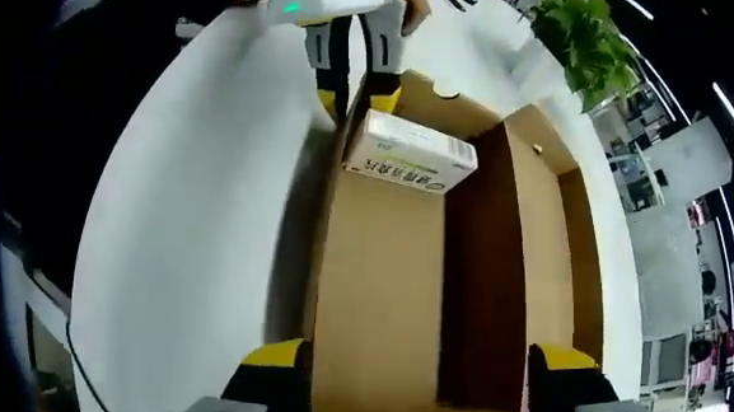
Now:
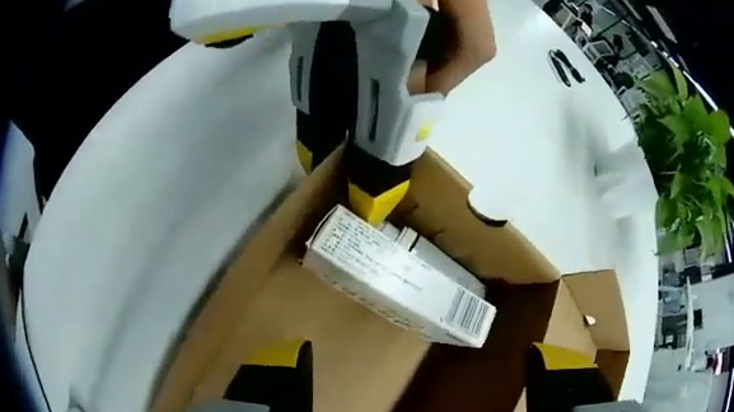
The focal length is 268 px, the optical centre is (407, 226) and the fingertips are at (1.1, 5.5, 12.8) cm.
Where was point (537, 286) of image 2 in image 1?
[492, 130]
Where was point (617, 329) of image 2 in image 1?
[561, 151]
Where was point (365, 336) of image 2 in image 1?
[402, 201]
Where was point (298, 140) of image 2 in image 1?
[319, 89]
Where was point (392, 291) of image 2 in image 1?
[415, 142]
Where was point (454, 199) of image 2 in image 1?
[425, 90]
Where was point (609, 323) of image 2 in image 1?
[553, 148]
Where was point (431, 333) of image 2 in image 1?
[444, 177]
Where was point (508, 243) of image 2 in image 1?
[465, 108]
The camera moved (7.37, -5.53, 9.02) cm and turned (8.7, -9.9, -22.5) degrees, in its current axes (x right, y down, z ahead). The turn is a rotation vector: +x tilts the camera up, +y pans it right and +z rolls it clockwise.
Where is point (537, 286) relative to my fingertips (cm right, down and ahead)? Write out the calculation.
Match in image 1: (492, 130)
Lens distortion: too large to triangulate
Estimated depth ~ 17.1 cm
Right of the camera ~ 9.2 cm
Down from the camera ~ 4.3 cm
From the fingertips = (right, down, depth) - fingertips = (9.2, 4.3, 17.1) - (1.1, 5.5, 12.8) = (8.1, -1.2, 4.3) cm
Between the fingers? no
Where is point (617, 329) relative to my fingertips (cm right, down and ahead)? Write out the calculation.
Match in image 1: (561, 151)
Lens distortion: too large to triangulate
Estimated depth ~ 17.4 cm
Right of the camera ~ 19.0 cm
Down from the camera ~ 9.4 cm
From the fingertips = (right, down, depth) - fingertips = (19.0, 9.4, 17.4) - (1.1, 5.5, 12.8) = (17.9, 3.9, 4.6) cm
Between the fingers? no
